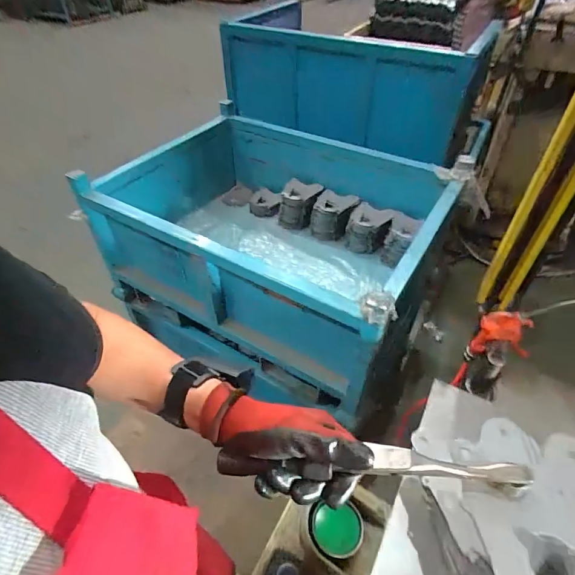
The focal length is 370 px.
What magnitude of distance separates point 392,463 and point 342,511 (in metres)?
0.32

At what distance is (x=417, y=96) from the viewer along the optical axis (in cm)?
131.8

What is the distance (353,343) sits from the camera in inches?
39.02

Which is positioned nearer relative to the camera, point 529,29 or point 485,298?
point 485,298

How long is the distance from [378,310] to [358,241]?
2.090 feet

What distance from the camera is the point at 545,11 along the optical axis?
146.6cm

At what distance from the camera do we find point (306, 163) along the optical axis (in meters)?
1.39

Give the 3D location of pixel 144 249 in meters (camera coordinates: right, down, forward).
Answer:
(-0.408, -0.110, 1.069)

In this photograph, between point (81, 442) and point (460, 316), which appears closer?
point (81, 442)

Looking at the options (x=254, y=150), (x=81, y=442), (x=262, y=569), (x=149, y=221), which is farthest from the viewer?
(x=254, y=150)

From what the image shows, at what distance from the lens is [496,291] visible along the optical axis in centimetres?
63.6

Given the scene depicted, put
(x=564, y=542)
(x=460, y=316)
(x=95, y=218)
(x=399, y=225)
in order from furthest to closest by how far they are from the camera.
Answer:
(x=460, y=316) > (x=399, y=225) > (x=95, y=218) > (x=564, y=542)

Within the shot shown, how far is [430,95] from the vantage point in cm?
130.0

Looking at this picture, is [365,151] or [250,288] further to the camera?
[365,151]

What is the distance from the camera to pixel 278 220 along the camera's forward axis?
55.47 inches

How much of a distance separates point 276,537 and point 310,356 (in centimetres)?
58.5

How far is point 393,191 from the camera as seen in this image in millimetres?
1305

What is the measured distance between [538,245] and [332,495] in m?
0.46

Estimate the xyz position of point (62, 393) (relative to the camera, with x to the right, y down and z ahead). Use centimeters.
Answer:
(-12.3, 5.8, 20.5)

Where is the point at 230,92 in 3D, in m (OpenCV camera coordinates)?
(-0.252, -0.868, 1.671)

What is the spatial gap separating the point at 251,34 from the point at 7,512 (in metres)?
1.52

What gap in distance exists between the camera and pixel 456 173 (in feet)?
3.58

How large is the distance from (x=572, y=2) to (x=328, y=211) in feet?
4.08
